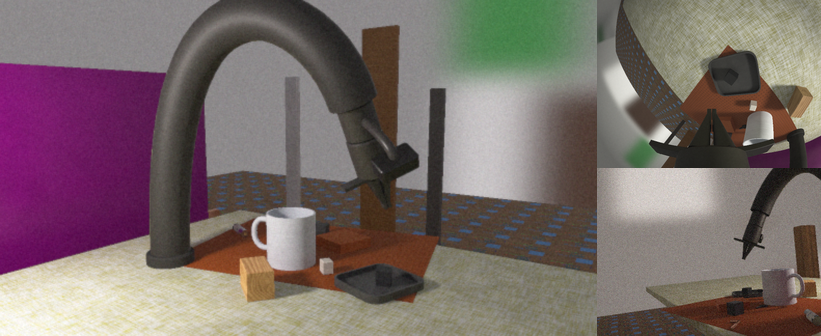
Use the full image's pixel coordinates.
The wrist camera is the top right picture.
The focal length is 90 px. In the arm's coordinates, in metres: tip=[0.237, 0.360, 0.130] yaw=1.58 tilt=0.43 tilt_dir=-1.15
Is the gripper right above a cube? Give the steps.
Cube: at (731, 77)
Going straight down, the gripper lands at: (728, 78)
Gap right in the image ≈ 0.005 m
Gap up in the image ≈ 0.005 m
Image right, in the arm's axes = (cos(yaw), sin(yaw)) = (cos(1.58), sin(1.58)) = (-0.009, 1.000)
Image up, in the arm's axes = (-sin(yaw), cos(yaw)) = (-1.000, -0.009)
Move = gap right × image right + gap up × image up = 0.005 × (-0.009, 1.000) + 0.005 × (-1.000, -0.009) = (-0.005, 0.005) m
Goal = tip + move = (0.237, 0.360) + (-0.005, 0.005) = (0.232, 0.365) m
Length of the move = √((-0.005)² + 0.005²) = 0.007 m
Lined up (within 0.02 m)? 0.007 < 0.02, so yes
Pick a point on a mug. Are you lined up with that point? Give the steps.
Mug: at (758, 128)
Going straight down, the gripper lands at: (728, 78)
Gap right in the image ≈ 0.107 m
Gap up in the image ≈ -0.106 m
Image right, in the arm's axes = (cos(yaw), sin(yaw)) = (cos(1.58), sin(1.58)) = (-0.009, 1.000)
Image up, in the arm's axes = (-sin(yaw), cos(yaw)) = (-1.000, -0.009)
Move = gap right × image right + gap up × image up = 0.107 × (-0.009, 1.000) + (-0.106) × (-1.000, -0.009) = (0.105, 0.108) m
Goal = tip + move = (0.237, 0.360) + (0.105, 0.108) = (0.342, 0.468) m
Length of the move = √(0.105² + 0.108²) = 0.151 m
Lined up (within 0.02 m)? 0.151 ≥ 0.02, so no
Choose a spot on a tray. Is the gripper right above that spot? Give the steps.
Tray: at (740, 67)
Going straight down, the gripper lands at: (728, 78)
Gap right in the image ≈ 0.021 m
Gap up in the image ≈ 0.023 m
Image right, in the arm's axes = (cos(yaw), sin(yaw)) = (cos(1.58), sin(1.58)) = (-0.009, 1.000)
Image up, in the arm's axes = (-sin(yaw), cos(yaw)) = (-1.000, -0.009)
Move = gap right × image right + gap up × image up = 0.021 × (-0.009, 1.000) + 0.023 × (-1.000, -0.009) = (-0.023, 0.021) m
Goal = tip + move = (0.237, 0.360) + (-0.023, 0.021) = (0.214, 0.381) m
Length of the move = √((-0.023)² + 0.021²) = 0.031 m
Lined up (within 0.02 m)? 0.031 ≥ 0.02, so no
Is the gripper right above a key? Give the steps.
Key: at (743, 126)
Going straight down, the gripper lands at: (728, 78)
Gap right in the image ≈ 0.080 m
Gap up in the image ≈ -0.207 m
Image right, in the arm's axes = (cos(yaw), sin(yaw)) = (cos(1.58), sin(1.58)) = (-0.009, 1.000)
Image up, in the arm's axes = (-sin(yaw), cos(yaw)) = (-1.000, -0.009)
Move = gap right × image right + gap up × image up = 0.080 × (-0.009, 1.000) + (-0.207) × (-1.000, -0.009) = (0.206, 0.082) m
Goal = tip + move = (0.237, 0.360) + (0.206, 0.082) = (0.443, 0.442) m
Length of the move = √(0.206² + 0.082²) = 0.222 m
Lined up (within 0.02 m)? 0.222 ≥ 0.02, so no
